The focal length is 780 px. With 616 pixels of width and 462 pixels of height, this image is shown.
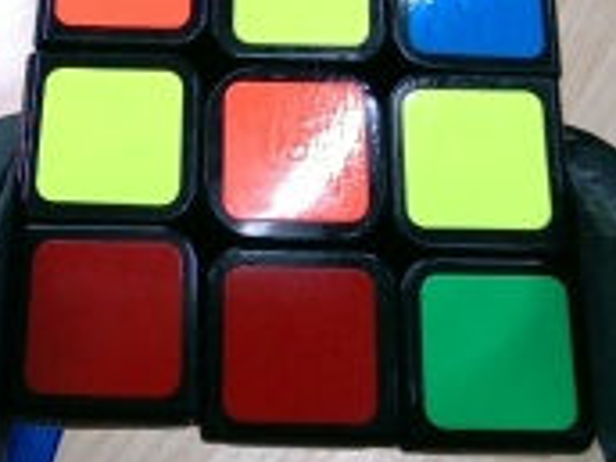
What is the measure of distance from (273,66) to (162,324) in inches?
1.19

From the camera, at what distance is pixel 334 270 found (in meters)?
0.082

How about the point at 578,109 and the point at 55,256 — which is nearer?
the point at 55,256

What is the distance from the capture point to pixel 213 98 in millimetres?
83

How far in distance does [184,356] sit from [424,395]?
0.024 m

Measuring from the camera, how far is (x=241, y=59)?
0.084 m

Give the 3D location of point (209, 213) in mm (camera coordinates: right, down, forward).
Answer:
(-11, -2, 82)

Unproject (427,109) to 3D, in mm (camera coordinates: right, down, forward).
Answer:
(13, -13, 86)

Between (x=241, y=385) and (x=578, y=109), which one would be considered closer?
(x=241, y=385)

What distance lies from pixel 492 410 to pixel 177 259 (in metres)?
0.034

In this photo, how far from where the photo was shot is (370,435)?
3.18 inches

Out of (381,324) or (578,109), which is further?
(578,109)

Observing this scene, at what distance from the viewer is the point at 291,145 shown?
84 mm

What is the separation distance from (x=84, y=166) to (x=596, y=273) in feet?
0.173

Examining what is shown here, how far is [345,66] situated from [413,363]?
32mm

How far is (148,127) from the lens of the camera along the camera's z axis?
3.19 inches

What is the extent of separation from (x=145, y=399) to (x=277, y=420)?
0.013 m

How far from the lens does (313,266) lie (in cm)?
8.1

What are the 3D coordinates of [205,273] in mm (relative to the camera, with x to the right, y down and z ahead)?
(-11, 4, 82)

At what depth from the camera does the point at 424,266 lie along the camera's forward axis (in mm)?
83

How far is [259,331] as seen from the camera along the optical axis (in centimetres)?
8.0
